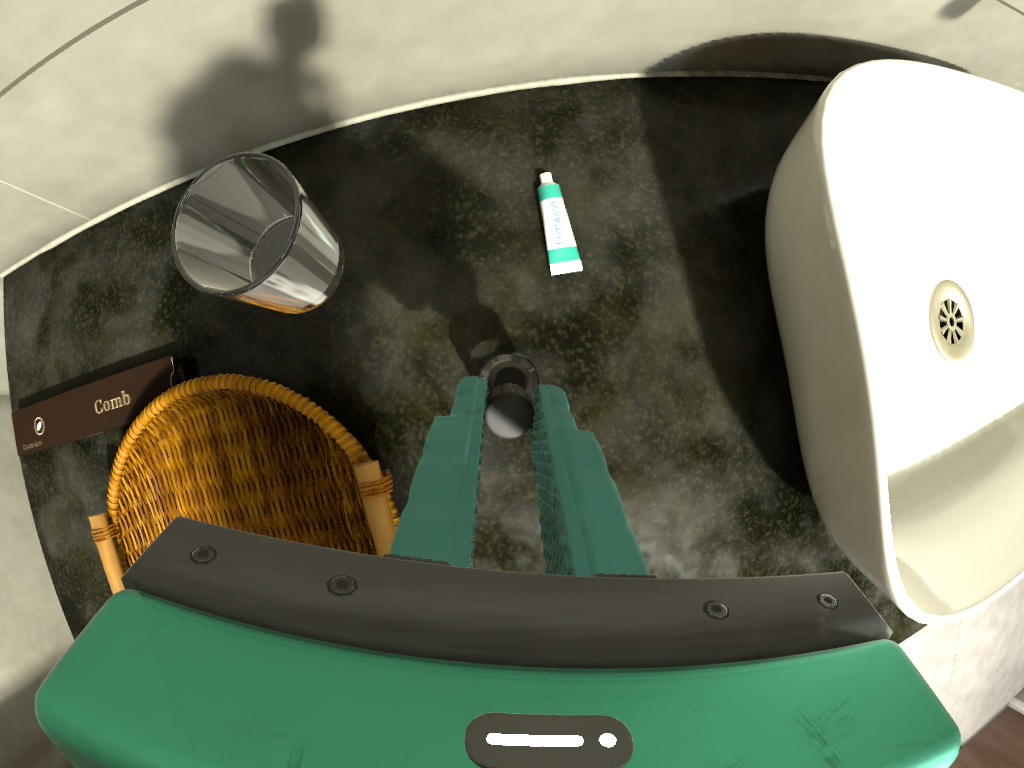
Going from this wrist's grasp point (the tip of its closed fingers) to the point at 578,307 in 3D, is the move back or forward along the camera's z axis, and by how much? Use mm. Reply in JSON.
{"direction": "forward", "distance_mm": 96}

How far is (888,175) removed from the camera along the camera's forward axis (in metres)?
0.276

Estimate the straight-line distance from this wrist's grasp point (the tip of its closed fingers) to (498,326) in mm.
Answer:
104

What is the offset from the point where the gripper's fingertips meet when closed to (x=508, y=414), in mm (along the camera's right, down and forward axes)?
(0, 2, -6)

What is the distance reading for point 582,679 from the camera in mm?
56

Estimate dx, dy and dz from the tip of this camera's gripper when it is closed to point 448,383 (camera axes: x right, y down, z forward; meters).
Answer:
(-0.037, -0.010, 0.092)

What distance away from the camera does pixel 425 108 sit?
0.981 feet

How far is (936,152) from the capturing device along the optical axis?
265 mm

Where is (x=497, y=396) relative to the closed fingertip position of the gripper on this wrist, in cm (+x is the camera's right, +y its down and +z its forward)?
(-0.5, -0.5, -0.8)

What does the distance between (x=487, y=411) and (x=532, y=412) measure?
1.8 centimetres

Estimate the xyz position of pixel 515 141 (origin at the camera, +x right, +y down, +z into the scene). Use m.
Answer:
(0.002, -0.159, 0.302)

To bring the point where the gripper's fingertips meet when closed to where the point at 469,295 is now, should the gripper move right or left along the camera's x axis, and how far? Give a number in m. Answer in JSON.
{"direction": "left", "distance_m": 0.025}

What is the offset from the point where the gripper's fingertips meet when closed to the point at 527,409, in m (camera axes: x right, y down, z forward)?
(0.007, 0.000, -0.007)

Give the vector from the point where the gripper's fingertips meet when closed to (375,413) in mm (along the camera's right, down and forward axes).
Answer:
(-82, 8, 89)

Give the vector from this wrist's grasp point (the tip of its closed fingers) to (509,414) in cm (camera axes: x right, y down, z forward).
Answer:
(0.0, 0.2, -0.6)

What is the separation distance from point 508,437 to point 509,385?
0.022 meters

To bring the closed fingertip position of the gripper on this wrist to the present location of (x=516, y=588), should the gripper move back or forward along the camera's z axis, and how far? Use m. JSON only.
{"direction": "back", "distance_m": 0.136}

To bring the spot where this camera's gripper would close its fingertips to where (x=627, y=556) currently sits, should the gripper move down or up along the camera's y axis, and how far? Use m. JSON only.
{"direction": "down", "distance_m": 0.027}

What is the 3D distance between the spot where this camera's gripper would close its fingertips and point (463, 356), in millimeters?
100

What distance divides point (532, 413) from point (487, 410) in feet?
0.060
